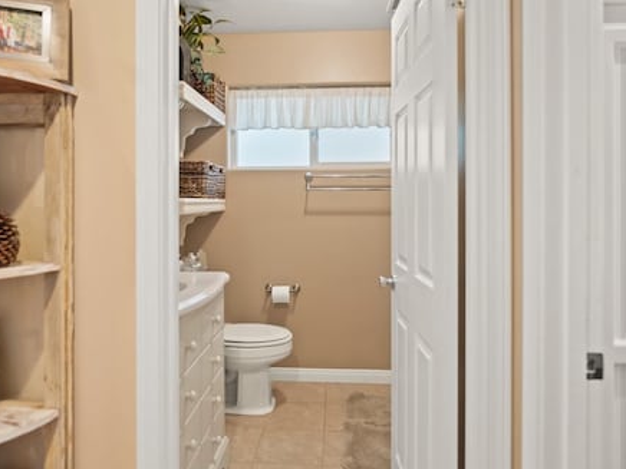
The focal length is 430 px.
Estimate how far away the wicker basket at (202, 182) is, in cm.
220.1
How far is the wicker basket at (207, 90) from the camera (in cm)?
218.8
